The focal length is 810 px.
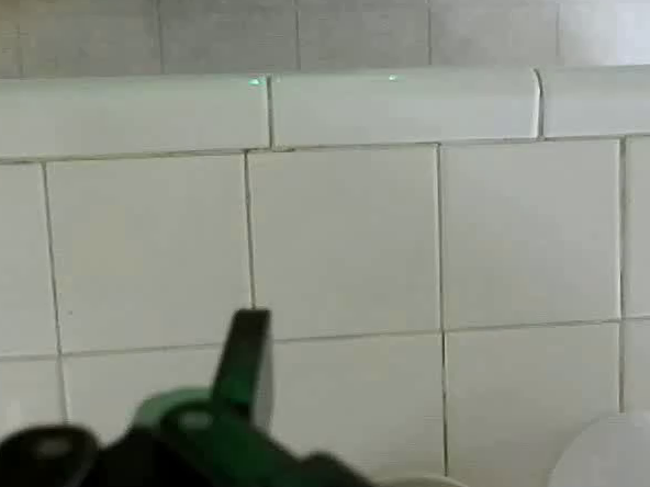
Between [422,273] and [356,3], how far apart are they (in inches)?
29.56

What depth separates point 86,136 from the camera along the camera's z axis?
449mm

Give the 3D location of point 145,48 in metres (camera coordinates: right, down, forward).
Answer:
(-0.248, -0.269, 1.119)

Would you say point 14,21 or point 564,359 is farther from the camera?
point 14,21

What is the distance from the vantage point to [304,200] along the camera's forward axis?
463mm

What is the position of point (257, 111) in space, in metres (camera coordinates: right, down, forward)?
(-0.038, -0.075, 0.456)

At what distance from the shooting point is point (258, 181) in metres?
0.460

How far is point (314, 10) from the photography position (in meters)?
1.132

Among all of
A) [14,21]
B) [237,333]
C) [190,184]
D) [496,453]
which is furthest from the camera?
[14,21]

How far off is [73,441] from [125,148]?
35.9 cm

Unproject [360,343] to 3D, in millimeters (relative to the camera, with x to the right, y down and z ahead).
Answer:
(21, 60, 476)

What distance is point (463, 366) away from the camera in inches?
19.06

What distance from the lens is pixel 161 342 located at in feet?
1.529

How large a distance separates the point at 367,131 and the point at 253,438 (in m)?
0.364

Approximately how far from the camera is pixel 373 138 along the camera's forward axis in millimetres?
463

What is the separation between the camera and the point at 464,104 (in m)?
0.465

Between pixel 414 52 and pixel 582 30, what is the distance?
25.0 cm

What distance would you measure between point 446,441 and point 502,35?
0.813 metres

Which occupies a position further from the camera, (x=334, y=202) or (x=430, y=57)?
(x=430, y=57)

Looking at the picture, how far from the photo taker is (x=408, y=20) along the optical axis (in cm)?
114.6

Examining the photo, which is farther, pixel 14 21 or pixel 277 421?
pixel 14 21

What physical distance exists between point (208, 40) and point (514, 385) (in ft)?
2.583

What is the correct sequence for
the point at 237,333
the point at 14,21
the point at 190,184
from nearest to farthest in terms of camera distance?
1. the point at 237,333
2. the point at 190,184
3. the point at 14,21
